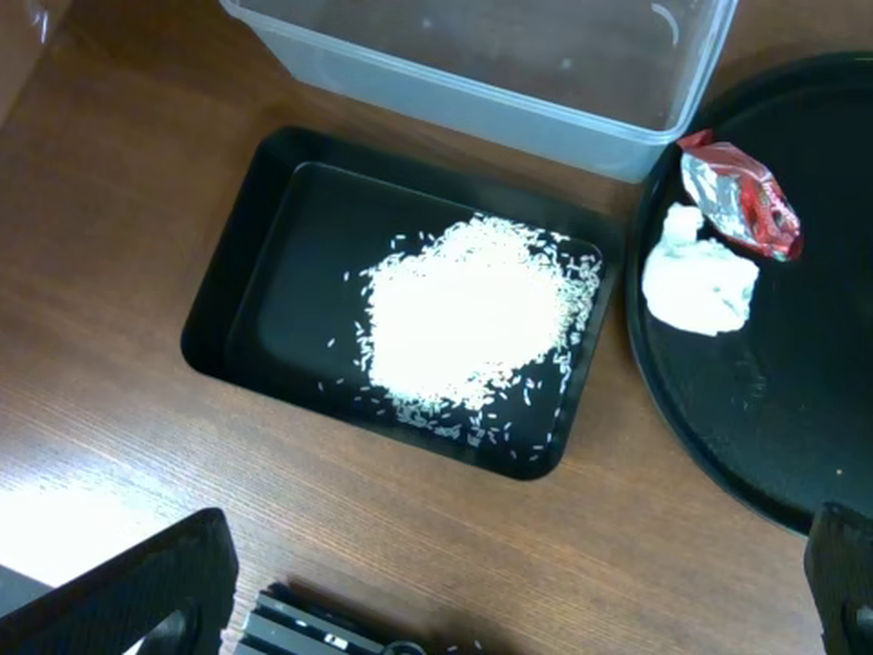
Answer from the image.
How much approach distance remains between the fingertips and the shallow black tray near (335, 197)? Round it.
Answer: Roughly 38 cm.
Camera view: the red wrapper left or right of the gripper?
Answer: Right!
Which way is the shallow black tray near (335, 197), left or right of the gripper jaws?
Answer: left
